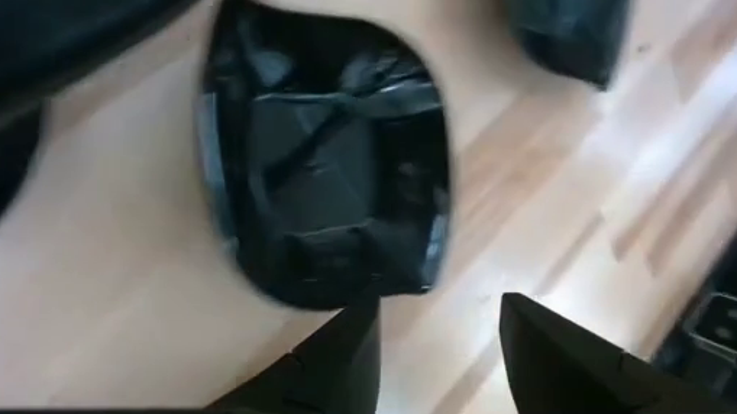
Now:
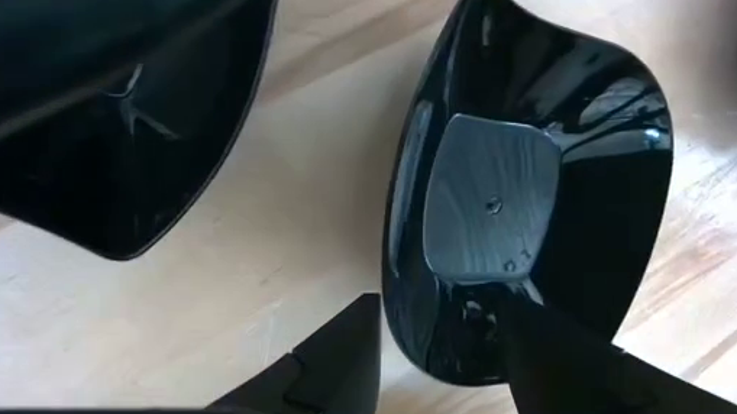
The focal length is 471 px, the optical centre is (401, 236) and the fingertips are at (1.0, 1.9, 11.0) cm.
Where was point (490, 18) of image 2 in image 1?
[246, 20]
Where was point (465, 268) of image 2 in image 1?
[307, 221]
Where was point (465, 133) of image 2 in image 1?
[272, 110]
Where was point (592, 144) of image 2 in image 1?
[383, 101]
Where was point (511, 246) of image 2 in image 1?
[345, 197]
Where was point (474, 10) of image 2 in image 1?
[227, 18]
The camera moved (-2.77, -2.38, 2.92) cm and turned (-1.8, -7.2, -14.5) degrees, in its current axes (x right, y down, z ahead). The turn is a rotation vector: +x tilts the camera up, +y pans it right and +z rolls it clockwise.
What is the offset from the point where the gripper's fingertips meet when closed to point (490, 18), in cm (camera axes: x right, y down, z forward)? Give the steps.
Match in image 1: (246, 20)
Lens distortion: small
Corrected for the turn = (246, 20) rotated by (1.8, 7.2, 14.5) degrees = (366, -17)
Parallax in x = 366 - 490 = -124 px
Pixels from centre = 366 - 401 = -35 px
Depth = (focal length * move right - pixels from centre * move ahead) / parallax = (471 * (-2.77) - (-35) * 2.92) / (-124) = (-1304.67 - (-102.2)) / (-124) = -1202.47 / (-124) = 9.7 cm
Right of the camera = (x - centre x) * depth / focal length = (490 - 401) * 9.7 / 471 = 1.8 cm
Down from the camera = (y - centre y) * depth / focal length = (18 - 236) * 9.7 / 471 = -4.5 cm
From the fingertips = (right, down, depth) - fingertips = (1.8, -4.5, 9.7) - (1.0, 1.9, 11.0) = (0.8, -6.4, -1.3) cm
Between the fingers? no
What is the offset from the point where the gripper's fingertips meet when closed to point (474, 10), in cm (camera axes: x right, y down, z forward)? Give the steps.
Match in image 1: (227, 18)
Lens distortion: small
Corrected for the turn = (227, 18) rotated by (1.8, 7.2, 14.5) degrees = (349, -22)
Parallax in x = 349 - 474 = -125 px
Pixels from centre = 349 - 401 = -52 px
Depth = (focal length * move right - pixels from centre * move ahead) / parallax = (471 * (-2.77) - (-52) * 2.92) / (-125) = (-1304.67 - (-151.84)) / (-125) = -1152.83 / (-125) = 9.2 cm
Right of the camera = (x - centre x) * depth / focal length = (474 - 401) * 9.2 / 471 = 1.4 cm
Down from the camera = (y - centre y) * depth / focal length = (10 - 236) * 9.2 / 471 = -4.4 cm
From the fingertips = (right, down, depth) - fingertips = (1.4, -4.4, 9.2) - (1.0, 1.9, 11.0) = (0.4, -6.3, -1.8) cm
Between the fingers? no
